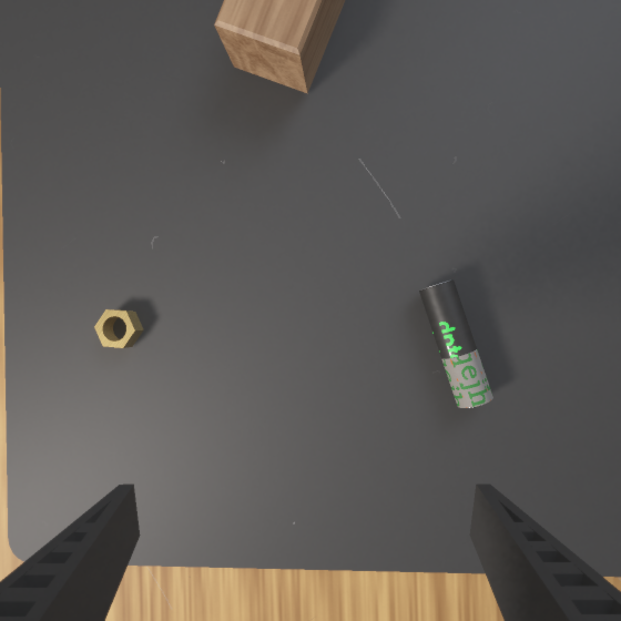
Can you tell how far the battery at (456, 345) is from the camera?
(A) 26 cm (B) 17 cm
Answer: B
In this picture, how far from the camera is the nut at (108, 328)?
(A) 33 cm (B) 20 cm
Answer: B
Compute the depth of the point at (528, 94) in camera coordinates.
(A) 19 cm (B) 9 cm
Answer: A
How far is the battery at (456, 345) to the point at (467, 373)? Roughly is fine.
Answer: 1 cm.
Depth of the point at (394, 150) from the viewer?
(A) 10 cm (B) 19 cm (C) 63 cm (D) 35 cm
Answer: B
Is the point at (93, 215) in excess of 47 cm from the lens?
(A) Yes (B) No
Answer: B
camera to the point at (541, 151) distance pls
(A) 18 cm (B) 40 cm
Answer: A
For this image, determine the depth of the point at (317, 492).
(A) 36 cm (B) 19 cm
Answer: B
